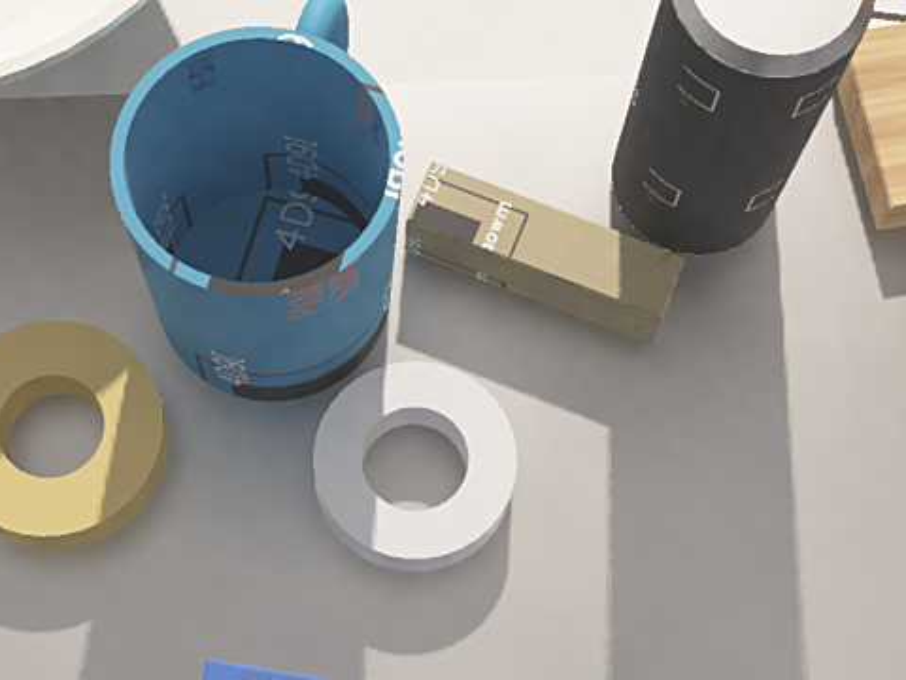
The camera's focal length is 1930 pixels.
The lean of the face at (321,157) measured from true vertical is 1 deg.
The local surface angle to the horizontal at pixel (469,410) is 0 deg.
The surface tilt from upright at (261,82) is 1 deg.
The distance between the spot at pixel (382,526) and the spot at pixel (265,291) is 9.8 cm.
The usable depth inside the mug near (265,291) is 9.9 cm.
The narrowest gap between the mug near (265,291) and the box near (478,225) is 0.6 cm.
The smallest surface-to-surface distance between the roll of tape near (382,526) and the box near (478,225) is 3.7 cm.
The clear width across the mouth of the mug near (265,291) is 7.1 cm.
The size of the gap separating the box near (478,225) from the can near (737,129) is 0.9 cm.
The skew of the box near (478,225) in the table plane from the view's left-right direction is 22 deg.
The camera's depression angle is 71 deg.
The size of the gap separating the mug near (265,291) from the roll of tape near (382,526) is 0.7 cm.
